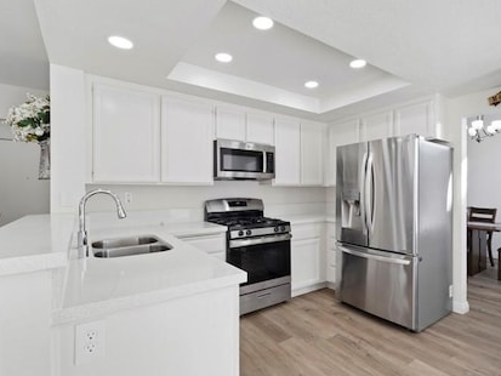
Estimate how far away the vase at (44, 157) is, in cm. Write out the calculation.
Edges: (44, 140), (44, 179)
Real size ≈ 31.5 cm
Size in the image = 179 - 140 = 39 px
Focal length ≈ 290 px
Distance from the camera = focal length × real size / size in the image = 290 × 31.5 / 39 = 234.2 cm
